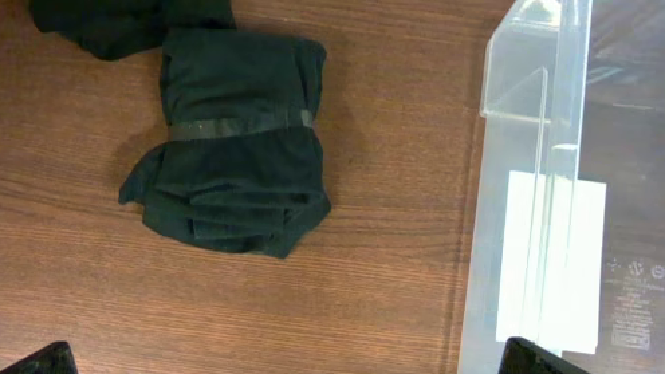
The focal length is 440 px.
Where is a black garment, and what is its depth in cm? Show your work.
Location: (227, 184)
Opposite edges: (219, 249), (243, 32)
Size in the image = √((243 − 219)² + (249 − 32)²) = 218 px
Physical size ≈ 15.1 cm
Depth = focal length × physical size ÷ size in the image = 440 × 15.1 ÷ 218 = 30.5 cm
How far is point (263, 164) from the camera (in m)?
0.284
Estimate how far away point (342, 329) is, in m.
0.315
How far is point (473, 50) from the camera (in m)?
0.341
